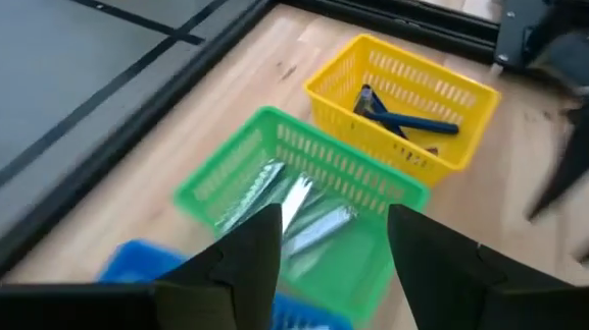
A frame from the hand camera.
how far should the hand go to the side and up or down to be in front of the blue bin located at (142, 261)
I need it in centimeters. 11.3 centimeters left, 7.1 centimeters down
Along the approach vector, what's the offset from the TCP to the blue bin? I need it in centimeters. 7.4 centimeters
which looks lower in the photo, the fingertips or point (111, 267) point (111, 267)
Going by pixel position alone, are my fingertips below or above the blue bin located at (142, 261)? above
